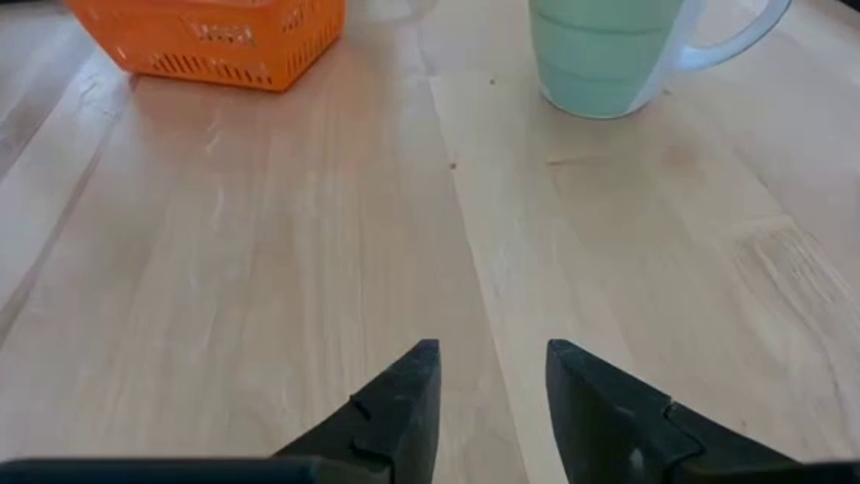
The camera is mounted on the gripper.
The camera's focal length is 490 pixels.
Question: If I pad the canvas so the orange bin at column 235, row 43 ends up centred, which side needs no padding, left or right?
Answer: right

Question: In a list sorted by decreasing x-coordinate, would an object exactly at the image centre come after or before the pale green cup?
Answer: after

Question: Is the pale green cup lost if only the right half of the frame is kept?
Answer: no

